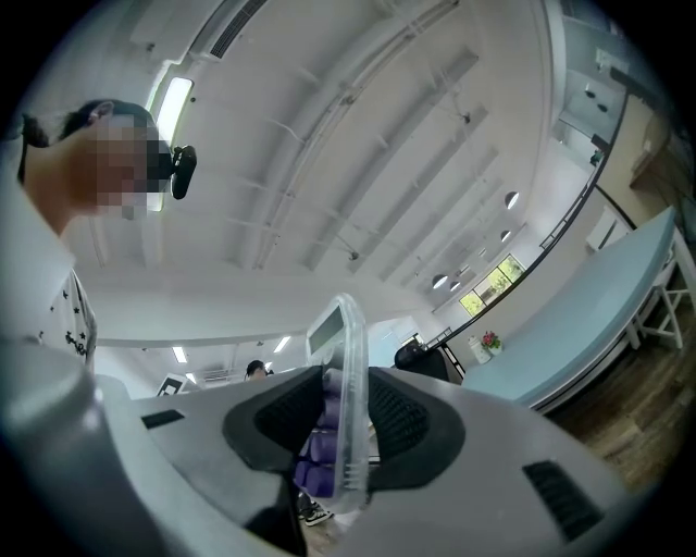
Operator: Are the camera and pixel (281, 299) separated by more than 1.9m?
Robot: yes
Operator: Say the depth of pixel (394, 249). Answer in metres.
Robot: 4.51m
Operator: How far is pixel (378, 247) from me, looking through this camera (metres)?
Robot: 4.12m
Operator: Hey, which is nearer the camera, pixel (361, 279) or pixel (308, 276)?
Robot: pixel (308, 276)
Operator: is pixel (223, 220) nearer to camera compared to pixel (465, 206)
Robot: yes
